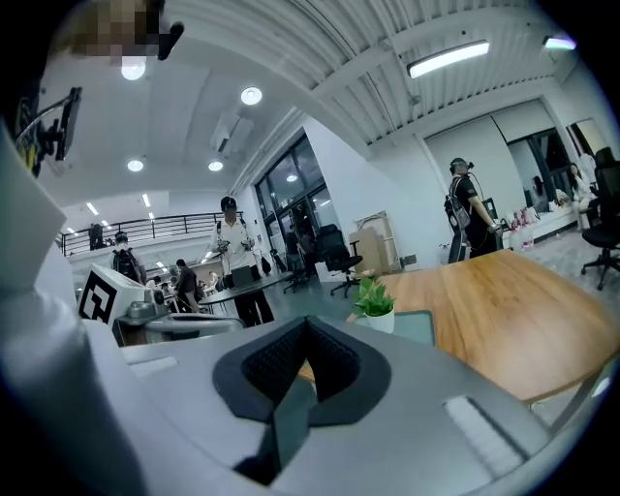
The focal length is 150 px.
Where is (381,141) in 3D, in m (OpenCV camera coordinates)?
(1.507, -2.191, 2.522)

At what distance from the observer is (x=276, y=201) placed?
17.959ft

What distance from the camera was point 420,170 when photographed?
7.388 ft

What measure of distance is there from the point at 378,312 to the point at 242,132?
5811mm

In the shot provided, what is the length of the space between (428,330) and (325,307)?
1.933 meters

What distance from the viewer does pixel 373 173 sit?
2.854 m

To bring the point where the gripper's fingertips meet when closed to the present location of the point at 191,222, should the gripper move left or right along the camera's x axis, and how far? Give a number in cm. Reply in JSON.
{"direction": "left", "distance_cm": 487.5}

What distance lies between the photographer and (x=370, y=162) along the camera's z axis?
9.285 feet

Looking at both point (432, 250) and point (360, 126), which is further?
point (432, 250)

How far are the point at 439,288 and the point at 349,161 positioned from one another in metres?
3.369

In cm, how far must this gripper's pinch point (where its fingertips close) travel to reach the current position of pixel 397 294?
85.1

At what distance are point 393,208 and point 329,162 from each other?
1964 mm

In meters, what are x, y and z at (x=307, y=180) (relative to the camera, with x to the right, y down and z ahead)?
(-0.069, -2.044, 4.365)

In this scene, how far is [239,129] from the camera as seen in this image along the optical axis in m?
3.718

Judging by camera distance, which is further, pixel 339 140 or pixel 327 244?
pixel 339 140

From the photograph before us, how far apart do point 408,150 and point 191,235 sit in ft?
24.392

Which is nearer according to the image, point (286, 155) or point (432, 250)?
point (432, 250)

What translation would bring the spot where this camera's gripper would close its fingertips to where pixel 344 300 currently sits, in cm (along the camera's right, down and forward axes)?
(55.0, 81.4, 207.3)

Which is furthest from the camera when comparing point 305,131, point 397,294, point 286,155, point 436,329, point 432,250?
point 286,155

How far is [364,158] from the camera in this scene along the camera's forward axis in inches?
110.04

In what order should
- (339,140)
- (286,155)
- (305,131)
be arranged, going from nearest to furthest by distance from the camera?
(339,140) → (305,131) → (286,155)

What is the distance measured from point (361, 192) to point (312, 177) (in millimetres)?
1801

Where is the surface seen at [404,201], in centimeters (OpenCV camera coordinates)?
(190.4, -87.9, 257.6)

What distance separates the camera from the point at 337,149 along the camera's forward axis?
3221 mm

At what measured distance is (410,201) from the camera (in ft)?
8.201

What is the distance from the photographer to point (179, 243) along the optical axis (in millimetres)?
4703

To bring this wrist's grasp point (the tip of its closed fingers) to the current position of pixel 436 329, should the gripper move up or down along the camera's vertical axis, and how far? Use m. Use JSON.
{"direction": "down", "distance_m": 0.236}
